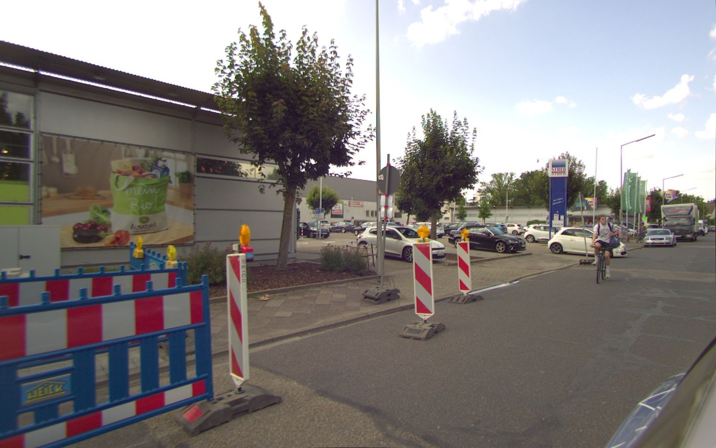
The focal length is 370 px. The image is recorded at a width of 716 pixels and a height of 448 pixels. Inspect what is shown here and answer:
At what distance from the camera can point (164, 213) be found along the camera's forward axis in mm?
11016

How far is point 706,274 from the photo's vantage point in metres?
11.1

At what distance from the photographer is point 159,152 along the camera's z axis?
35.8 feet

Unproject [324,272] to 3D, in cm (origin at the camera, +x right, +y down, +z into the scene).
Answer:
(-81, 143, 1044)

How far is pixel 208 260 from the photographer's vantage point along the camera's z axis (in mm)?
8404

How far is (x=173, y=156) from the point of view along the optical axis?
36.7 ft

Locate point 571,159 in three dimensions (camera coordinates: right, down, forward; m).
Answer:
(18.29, -4.86, 31.04)

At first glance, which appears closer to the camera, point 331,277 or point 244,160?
point 331,277

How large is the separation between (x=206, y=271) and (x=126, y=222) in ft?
12.8

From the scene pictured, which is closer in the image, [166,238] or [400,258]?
[166,238]

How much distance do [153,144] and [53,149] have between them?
7.76 feet

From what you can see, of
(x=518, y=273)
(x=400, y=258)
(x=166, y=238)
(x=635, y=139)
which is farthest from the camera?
(x=635, y=139)

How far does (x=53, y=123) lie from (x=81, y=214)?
7.46ft

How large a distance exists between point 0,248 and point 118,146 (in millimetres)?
3527

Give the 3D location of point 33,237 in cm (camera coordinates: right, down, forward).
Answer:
(-727, 38, 840)

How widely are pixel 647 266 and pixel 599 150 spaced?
1745 centimetres

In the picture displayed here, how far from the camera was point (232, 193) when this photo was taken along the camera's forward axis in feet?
41.4

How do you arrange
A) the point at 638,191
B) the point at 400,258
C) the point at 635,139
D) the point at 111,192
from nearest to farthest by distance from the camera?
the point at 111,192 → the point at 400,258 → the point at 635,139 → the point at 638,191

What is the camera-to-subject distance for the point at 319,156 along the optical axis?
965 cm

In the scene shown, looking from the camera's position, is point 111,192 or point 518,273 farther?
point 518,273

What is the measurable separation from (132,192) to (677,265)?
1864 cm

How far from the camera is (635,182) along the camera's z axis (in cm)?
3967

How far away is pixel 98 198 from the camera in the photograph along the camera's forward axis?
9901mm
